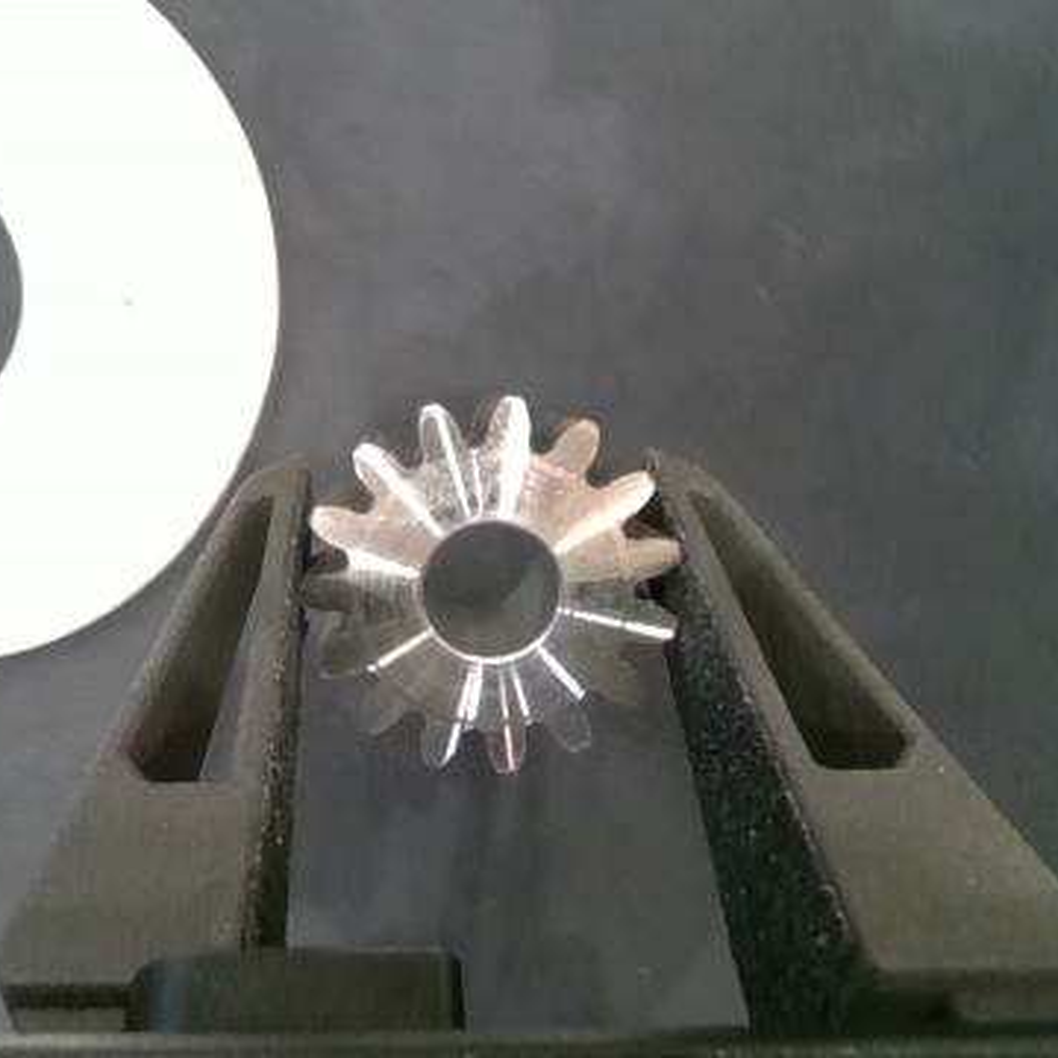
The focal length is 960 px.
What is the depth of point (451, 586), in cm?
10.3
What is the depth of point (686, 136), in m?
0.170
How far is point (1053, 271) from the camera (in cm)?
16.7
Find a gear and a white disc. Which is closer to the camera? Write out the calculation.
Gear: pixel (454, 553), depth ≈ 10.3 cm
White disc: pixel (42, 498), depth ≈ 17.6 cm
Compare the depths: 10.3 < 17.6
Closer to the camera: gear
